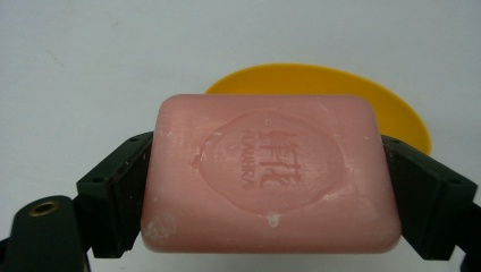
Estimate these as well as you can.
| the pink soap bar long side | 75 mm. |
